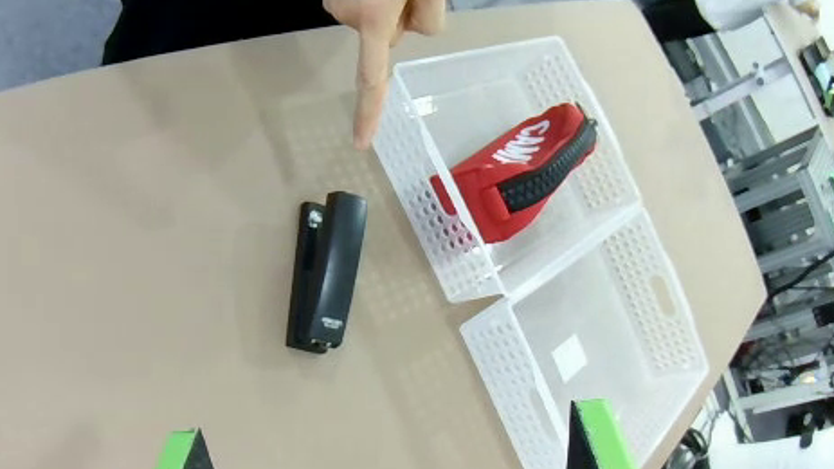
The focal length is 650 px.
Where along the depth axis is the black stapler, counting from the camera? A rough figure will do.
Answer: It's about 470 millimeters away.
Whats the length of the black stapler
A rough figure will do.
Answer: Best guess, 119 millimeters.
